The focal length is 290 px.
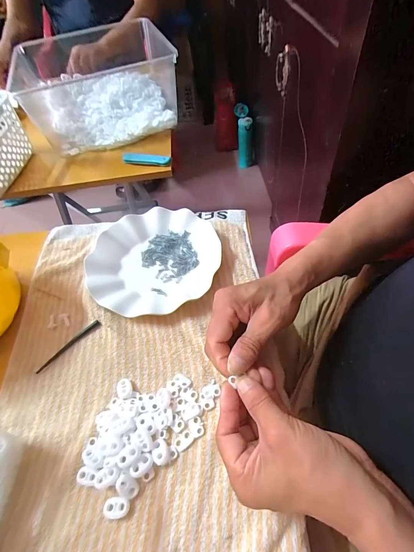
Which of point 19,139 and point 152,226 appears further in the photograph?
point 19,139

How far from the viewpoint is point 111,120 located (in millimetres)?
654

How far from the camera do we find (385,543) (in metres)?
0.162

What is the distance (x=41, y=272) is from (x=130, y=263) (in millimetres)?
132

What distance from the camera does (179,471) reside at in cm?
26.3

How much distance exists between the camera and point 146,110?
652 millimetres

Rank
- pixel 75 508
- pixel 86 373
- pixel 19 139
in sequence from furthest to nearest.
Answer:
pixel 19 139
pixel 86 373
pixel 75 508

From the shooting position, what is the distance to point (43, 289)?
1.355 ft

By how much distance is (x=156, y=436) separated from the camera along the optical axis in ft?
0.918

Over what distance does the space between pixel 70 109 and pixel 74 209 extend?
0.425 meters

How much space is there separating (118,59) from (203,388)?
90.6 cm

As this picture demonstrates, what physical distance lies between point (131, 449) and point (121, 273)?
8.76 inches

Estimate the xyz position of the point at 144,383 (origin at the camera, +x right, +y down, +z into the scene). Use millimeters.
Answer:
(-69, 118, 315)

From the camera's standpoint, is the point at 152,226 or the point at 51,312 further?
the point at 152,226

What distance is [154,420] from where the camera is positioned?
11.31 inches

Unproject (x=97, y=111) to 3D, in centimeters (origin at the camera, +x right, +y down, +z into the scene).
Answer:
(-24.8, -37.4, 67.0)

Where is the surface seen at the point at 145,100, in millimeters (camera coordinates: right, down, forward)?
(-141, -405, 677)

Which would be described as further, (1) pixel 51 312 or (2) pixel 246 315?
(1) pixel 51 312

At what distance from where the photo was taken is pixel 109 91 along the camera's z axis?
678 millimetres

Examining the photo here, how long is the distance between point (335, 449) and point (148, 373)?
0.662 feet

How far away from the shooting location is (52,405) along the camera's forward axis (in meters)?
0.315

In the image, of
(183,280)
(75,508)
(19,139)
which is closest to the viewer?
(75,508)

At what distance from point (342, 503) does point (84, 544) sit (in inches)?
8.59
